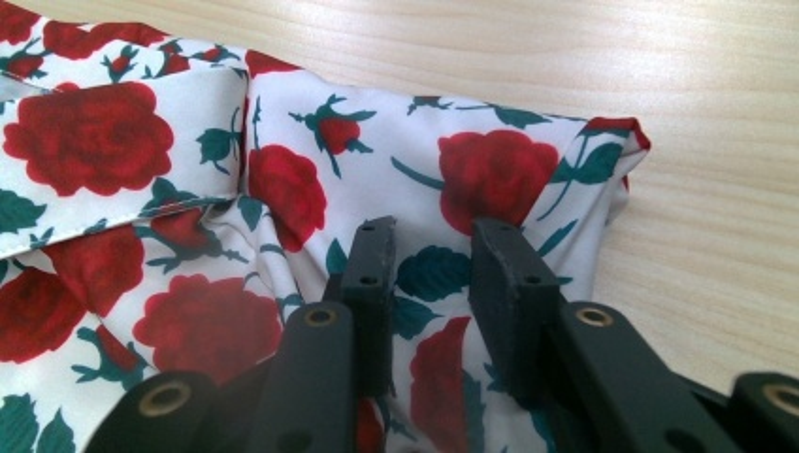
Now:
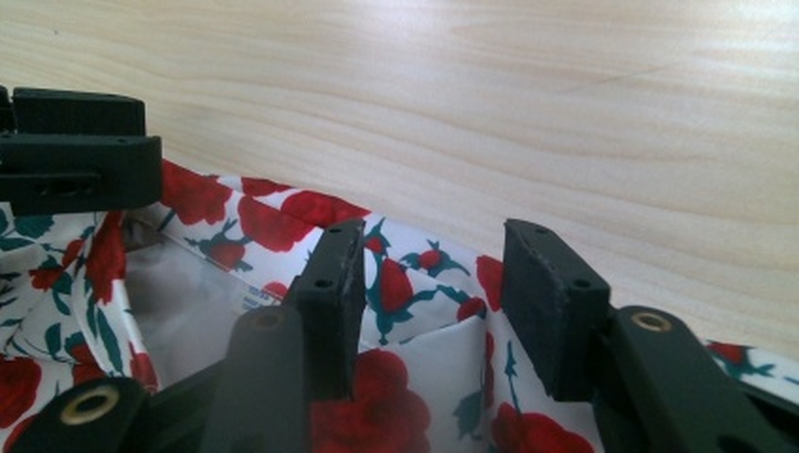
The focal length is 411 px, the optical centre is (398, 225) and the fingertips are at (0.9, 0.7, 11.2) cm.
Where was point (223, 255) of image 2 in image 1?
[20, 67]
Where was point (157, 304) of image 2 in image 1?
out of view
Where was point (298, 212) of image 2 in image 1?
[105, 32]
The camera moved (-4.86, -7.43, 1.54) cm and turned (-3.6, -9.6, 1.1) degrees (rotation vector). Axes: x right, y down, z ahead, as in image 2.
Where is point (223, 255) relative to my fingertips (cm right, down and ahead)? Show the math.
Same point in image 1: (20, 67)
Lens distortion: small
Without the rotation = (20, 67) rotated by (3.6, 9.6, -1.1) degrees = (121, 65)
Parallax in y = 65 - 255 = -190 px
Pixels from centre = 65 - 225 = -160 px
Depth = (focal length * move down - pixels from centre * move ahead) / parallax = (411 * (-7.43) - (-160) * 1.54) / (-190) = (-3053.73 - (-246.4)) / (-190) = -2807.33 / (-190) = 14.8 cm
Right of the camera = (x - centre x) * depth / focal length = (223 - 398) * 14.8 / 411 = -6.3 cm
Down from the camera = (y - centre y) * depth / focal length = (255 - 225) * 14.8 / 411 = 1.1 cm
From the fingertips = (right, down, depth) - fingertips = (-6.3, 1.1, 14.8) - (0.9, 0.7, 11.2) = (-7.2, 0.4, 3.6) cm
Between the fingers? no
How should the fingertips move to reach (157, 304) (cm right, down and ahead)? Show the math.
Same point in image 1: out of view, so can't triangulate
Depth by eye ~ 13.6 cm
Right of the camera = (x - centre x) * depth / focal length = (157 - 398) * 13.6 / 411 = -8.0 cm
Down from the camera = (y - centre y) * depth / focal length = (304 - 225) * 13.6 / 411 = 2.6 cm
From the fingertips = (right, down, depth) - fingertips = (-8.0, 2.6, 13.6) - (0.9, 0.7, 11.2) = (-8.9, 1.9, 2.4) cm
Between the fingers? no
